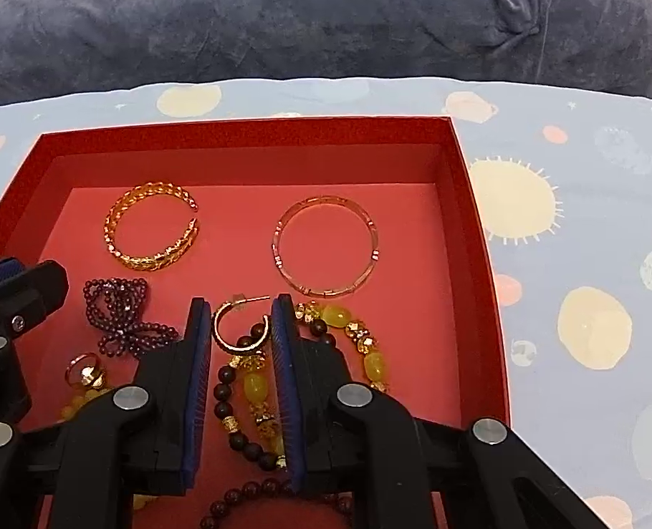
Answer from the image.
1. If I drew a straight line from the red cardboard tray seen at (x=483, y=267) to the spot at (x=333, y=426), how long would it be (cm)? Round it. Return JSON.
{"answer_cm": 11}
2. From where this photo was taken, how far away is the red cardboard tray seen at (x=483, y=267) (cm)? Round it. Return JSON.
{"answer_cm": 17}
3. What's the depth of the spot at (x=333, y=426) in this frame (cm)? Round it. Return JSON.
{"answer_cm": 8}
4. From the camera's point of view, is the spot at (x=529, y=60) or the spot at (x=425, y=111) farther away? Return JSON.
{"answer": "spot at (x=529, y=60)"}
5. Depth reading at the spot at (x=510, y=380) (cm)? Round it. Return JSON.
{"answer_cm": 19}
